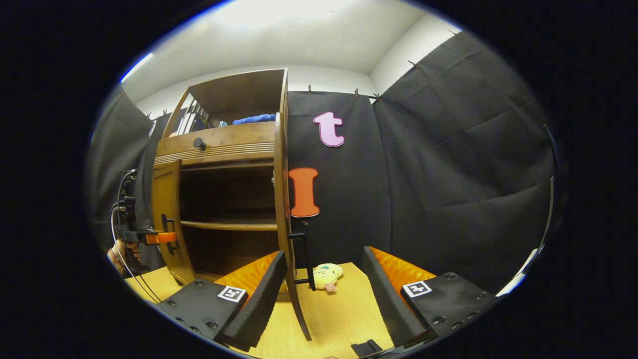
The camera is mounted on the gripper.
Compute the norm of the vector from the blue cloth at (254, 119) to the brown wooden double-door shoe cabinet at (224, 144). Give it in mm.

174 millimeters

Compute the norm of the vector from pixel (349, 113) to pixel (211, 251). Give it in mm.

1353 millimeters

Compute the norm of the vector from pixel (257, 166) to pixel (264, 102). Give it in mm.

533 millimeters

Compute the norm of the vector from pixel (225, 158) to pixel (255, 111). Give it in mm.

546 millimeters

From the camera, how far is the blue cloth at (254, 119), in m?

0.481 meters

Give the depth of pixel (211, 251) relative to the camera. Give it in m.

0.573 meters

